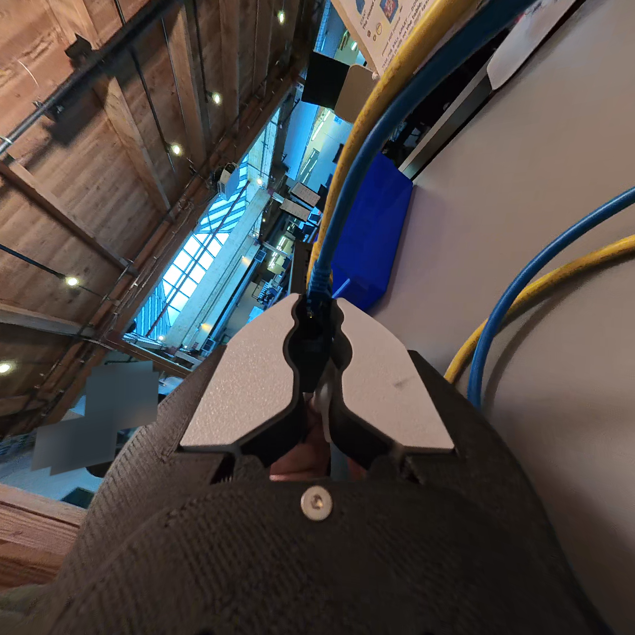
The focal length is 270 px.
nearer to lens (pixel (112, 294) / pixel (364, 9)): Pixel (364, 9)
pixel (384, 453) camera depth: 65mm
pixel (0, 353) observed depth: 3316mm
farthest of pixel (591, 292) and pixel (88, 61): Pixel (88, 61)
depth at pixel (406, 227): 396mm
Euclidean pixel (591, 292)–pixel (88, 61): 3576mm
